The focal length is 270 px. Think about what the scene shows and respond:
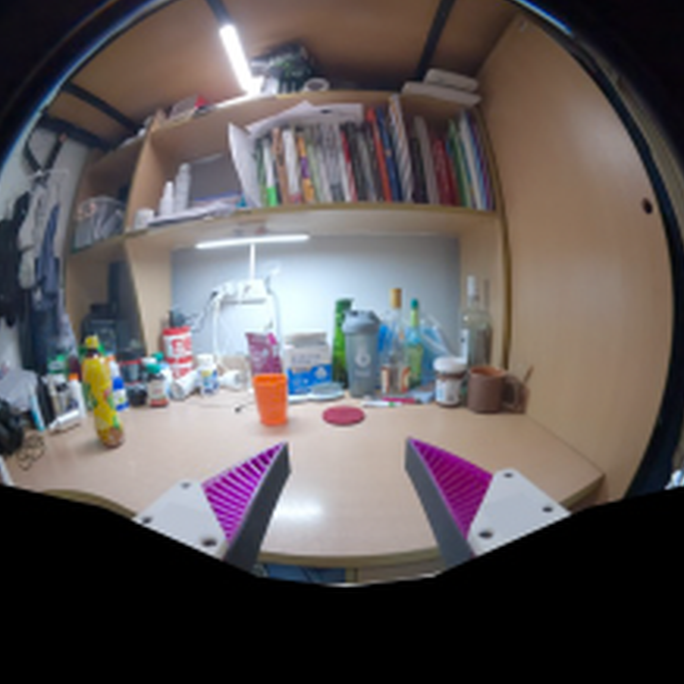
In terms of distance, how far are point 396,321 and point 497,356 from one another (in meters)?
0.282

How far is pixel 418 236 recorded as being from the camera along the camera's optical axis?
0.937 m

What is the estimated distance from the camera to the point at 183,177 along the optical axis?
626 mm

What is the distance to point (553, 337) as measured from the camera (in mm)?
430

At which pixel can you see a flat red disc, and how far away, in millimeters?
(343, 415), 581 millimeters

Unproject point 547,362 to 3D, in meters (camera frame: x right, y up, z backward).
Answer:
(0.429, -0.045, -0.452)

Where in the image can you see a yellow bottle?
(101,390)

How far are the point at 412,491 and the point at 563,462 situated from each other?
0.270 metres

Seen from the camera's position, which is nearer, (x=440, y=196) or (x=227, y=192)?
(x=440, y=196)

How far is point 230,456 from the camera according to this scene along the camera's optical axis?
40.5cm

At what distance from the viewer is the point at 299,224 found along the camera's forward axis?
64.2cm

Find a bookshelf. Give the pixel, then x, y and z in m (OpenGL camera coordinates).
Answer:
(340, 214), at (-0.005, 0.287, -0.575)

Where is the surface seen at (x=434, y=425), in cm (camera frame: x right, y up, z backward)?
(18.9, -17.1, -52.3)

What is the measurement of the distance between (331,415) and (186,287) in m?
0.761

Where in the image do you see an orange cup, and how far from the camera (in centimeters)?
(271,396), 53.2 centimeters

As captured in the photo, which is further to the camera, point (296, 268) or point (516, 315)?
point (296, 268)

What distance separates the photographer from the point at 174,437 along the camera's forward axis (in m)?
0.441

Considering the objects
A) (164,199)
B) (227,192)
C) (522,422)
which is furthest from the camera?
(227,192)

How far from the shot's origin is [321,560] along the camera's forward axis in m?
0.213

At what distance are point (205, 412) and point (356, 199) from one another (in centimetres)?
61.5

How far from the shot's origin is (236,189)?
33.40 inches
